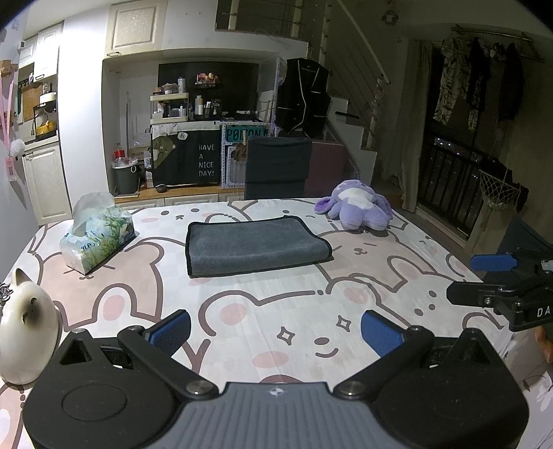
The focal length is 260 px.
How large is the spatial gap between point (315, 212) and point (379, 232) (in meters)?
0.20

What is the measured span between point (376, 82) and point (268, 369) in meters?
2.69

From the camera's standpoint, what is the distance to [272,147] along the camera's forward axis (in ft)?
4.23

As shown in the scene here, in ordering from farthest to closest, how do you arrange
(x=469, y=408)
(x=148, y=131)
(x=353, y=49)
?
1. (x=148, y=131)
2. (x=353, y=49)
3. (x=469, y=408)

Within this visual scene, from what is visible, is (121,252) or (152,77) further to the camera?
(152,77)

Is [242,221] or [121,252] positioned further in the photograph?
[242,221]

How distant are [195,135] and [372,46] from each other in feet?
6.95

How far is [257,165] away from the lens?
1.31m

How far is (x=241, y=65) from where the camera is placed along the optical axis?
1.97m

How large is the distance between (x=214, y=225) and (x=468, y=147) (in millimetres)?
2862

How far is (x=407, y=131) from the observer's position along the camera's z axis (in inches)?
103.21

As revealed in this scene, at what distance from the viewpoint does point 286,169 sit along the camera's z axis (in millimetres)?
1391

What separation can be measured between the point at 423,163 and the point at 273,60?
2181 mm

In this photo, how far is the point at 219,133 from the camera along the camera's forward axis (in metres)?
1.99

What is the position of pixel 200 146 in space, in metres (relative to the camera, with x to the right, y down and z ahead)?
(-0.633, -0.901, 2.006)

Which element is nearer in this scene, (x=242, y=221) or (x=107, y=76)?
(x=242, y=221)

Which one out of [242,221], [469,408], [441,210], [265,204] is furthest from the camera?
[441,210]

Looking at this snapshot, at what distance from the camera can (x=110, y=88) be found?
1528 mm

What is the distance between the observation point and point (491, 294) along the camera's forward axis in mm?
142

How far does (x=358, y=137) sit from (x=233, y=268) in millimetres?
2326

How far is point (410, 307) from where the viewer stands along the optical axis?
44.3 cm

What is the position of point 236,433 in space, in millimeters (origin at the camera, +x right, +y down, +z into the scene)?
(-8, 38, 44)

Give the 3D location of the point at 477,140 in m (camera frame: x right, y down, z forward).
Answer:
(2.124, -1.172, 1.898)
